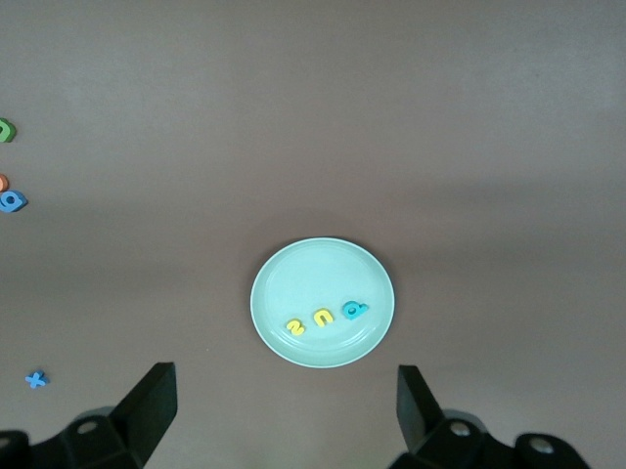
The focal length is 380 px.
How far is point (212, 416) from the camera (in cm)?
60.5
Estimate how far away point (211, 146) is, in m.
0.486
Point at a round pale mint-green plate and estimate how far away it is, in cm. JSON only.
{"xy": [316, 274], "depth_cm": 53.1}
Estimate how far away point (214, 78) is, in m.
0.464
